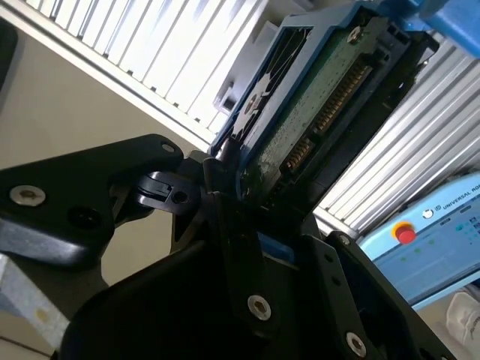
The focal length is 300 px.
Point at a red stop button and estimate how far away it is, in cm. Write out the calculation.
Pixel: (406, 235)
Edge pixels: (398, 227), (412, 241)
Size in the image = sqrt((412 - 398)**2 + (241 - 227)**2) = 20 px
Real size ~ 3.1 cm
Distance = focal length * real size / size in the image = 300 * 3.1 / 20 = 46.5 cm
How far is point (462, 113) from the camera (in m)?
0.451
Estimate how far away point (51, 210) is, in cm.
6.7
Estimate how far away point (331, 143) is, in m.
0.103
